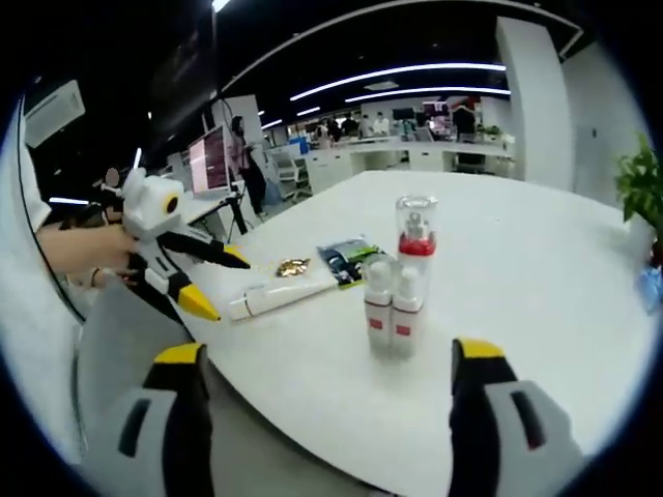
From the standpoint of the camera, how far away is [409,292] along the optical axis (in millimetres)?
181

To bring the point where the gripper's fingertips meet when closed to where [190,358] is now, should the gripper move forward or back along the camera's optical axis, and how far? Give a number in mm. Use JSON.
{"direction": "back", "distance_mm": 51}

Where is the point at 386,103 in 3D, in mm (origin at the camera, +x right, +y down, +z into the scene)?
(1432, -3622, 4426)

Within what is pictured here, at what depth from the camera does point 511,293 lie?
9.74 inches

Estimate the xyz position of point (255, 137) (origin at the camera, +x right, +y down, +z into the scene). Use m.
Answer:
(-1.622, -2.416, 4.116)

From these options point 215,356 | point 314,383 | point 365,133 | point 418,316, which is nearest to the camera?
point 418,316

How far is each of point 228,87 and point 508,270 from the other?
5.131 metres

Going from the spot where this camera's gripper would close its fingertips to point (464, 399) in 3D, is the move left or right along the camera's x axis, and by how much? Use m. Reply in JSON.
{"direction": "right", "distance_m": 0.035}

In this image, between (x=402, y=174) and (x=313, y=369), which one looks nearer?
(x=313, y=369)

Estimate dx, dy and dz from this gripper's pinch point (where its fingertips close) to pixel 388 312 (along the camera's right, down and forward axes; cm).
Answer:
(4.7, 0.8, 7.2)

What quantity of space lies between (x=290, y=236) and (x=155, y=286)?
42.7cm

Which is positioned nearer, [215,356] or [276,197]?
[215,356]

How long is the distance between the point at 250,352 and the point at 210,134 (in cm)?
71.1

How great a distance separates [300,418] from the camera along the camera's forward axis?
17.5 centimetres

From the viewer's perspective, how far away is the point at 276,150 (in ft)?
11.329

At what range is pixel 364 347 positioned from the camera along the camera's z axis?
24.9cm

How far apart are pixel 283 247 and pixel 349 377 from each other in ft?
1.243

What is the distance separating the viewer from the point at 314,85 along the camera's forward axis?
13.425ft

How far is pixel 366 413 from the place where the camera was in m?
0.171

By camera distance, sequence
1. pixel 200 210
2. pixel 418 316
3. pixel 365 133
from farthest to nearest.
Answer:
pixel 365 133 > pixel 200 210 > pixel 418 316

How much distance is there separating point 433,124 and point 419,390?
5.120m

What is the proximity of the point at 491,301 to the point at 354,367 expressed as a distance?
22.1 cm

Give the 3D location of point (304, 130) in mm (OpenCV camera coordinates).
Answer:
(-665, -3041, 5058)

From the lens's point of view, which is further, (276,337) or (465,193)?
(465,193)

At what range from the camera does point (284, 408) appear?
0.616ft

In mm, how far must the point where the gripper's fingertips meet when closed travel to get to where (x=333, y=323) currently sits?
175

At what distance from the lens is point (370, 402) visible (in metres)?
0.182
